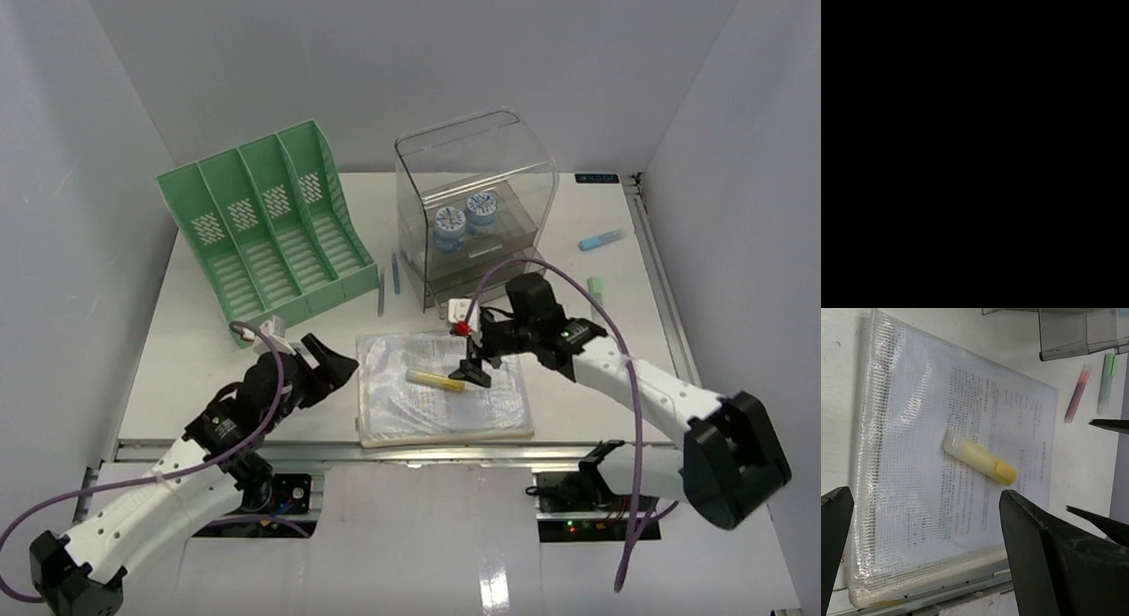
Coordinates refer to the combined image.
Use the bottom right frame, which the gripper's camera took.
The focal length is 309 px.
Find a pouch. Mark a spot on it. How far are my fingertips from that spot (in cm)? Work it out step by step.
Where the fingertips would meet: at (924, 496), depth ≈ 14.9 cm
Pouch: at (919, 403), depth ≈ 28.2 cm
Forward = object depth − fingertip depth = 28.2 − 14.9 = 13.3 cm
Right of the fingertips ≈ -1.0 cm
Down from the fingertips ≈ -6.9 cm
Total distance = √(forward² + right² + down²) = √(13.3² + (-1.0)² + (-6.9)²) = 15.0 cm
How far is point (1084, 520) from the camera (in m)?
0.579
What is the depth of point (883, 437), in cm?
25.9
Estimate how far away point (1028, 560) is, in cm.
10.1
